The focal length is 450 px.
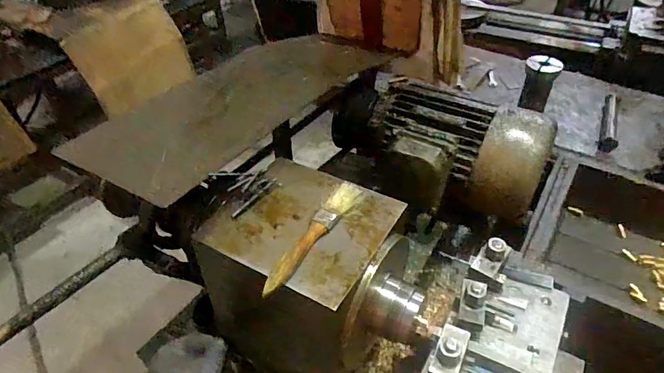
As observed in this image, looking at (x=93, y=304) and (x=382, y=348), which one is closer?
(x=382, y=348)

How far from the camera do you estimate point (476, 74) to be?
104.3 cm

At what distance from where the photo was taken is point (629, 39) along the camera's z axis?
1.006m

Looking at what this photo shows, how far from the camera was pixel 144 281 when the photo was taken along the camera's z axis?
152.3 centimetres

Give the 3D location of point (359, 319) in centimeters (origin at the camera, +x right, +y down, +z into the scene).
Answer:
(2.8, 13.3, 44.5)

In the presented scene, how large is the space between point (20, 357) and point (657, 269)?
1523mm

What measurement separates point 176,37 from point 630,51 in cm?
173.0

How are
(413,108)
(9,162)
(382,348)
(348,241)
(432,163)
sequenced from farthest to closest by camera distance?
(9,162)
(413,108)
(432,163)
(382,348)
(348,241)

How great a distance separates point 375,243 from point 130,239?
0.311 metres

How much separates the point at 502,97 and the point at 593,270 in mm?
429

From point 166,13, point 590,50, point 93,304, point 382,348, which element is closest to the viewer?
point 382,348

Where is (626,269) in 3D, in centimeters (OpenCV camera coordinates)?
(47.4, 13.5, 71.8)

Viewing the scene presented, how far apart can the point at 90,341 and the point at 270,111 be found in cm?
114.7

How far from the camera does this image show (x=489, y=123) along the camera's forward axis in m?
0.663

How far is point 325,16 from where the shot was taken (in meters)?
0.927

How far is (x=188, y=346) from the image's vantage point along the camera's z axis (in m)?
0.497

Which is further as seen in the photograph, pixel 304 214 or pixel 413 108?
pixel 413 108

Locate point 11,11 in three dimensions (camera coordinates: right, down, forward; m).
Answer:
(-1.250, -0.685, 1.741)

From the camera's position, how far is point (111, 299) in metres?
1.453

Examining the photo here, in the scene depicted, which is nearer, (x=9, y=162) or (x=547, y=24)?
(x=547, y=24)

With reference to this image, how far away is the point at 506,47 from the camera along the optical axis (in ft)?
3.912

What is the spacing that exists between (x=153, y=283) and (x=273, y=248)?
4.201 ft

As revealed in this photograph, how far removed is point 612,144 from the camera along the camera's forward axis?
2.684 feet
